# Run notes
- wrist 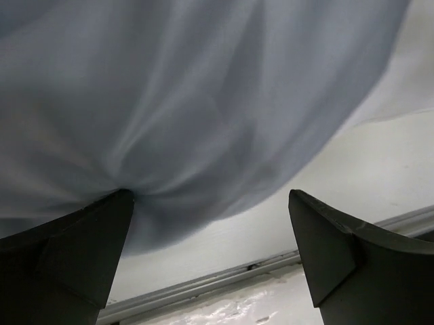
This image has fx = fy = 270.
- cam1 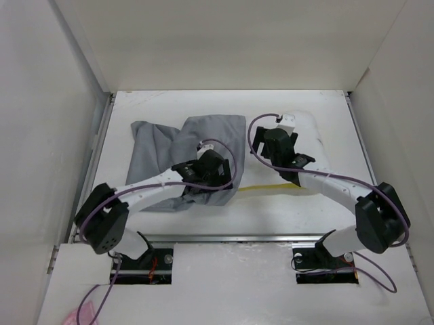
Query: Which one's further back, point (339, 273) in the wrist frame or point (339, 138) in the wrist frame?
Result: point (339, 138) in the wrist frame
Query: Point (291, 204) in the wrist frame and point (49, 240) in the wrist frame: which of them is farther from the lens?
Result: point (291, 204) in the wrist frame
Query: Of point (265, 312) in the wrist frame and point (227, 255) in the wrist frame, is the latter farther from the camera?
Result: no
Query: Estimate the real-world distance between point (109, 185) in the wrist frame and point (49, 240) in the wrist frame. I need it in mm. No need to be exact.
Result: approximately 74 millimetres
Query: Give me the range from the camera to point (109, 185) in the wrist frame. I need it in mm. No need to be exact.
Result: approximately 151 millimetres
